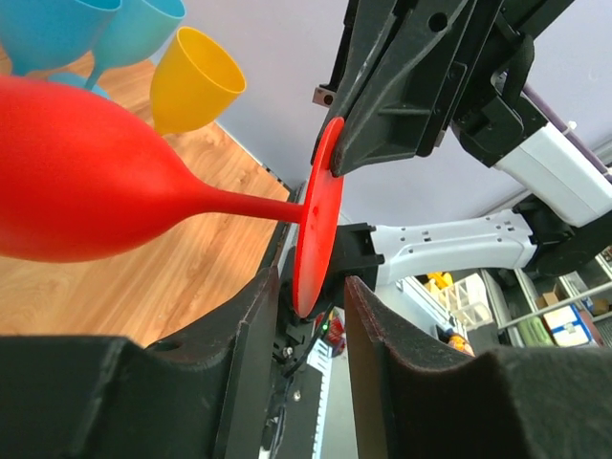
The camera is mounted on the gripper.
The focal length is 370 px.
distant one of the spot at 294,43, the spot at 196,307	spot at 294,43
range to the spot at 487,416 (cm)	3.5
the spot at 237,289 depth value (cm)	47.1
the spot at 577,48 z distance from camera (cm)	56.7
distance camera to the spot at 457,315 (cm)	204.6
